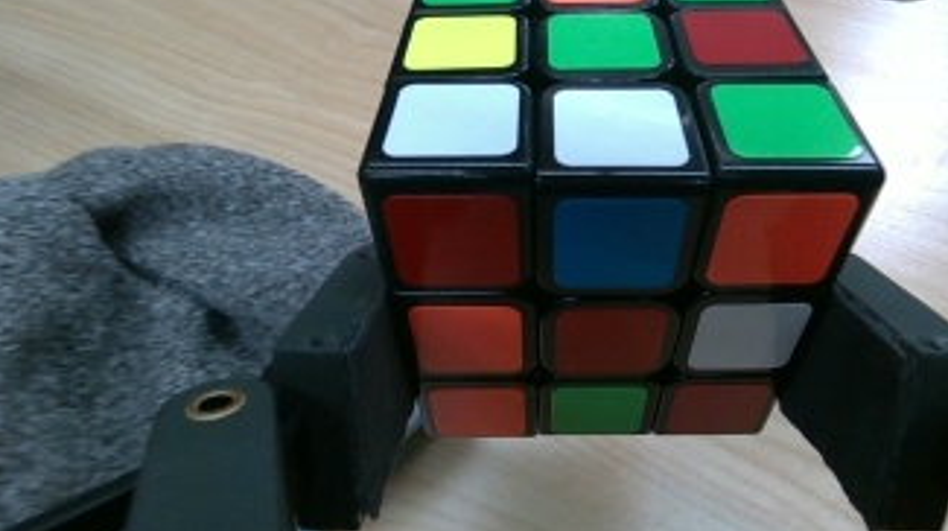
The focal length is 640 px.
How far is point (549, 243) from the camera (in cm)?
7.2
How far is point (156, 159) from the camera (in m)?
0.193
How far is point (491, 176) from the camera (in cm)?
6.6
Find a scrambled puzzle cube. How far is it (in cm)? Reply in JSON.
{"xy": [614, 185], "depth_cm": 6.7}
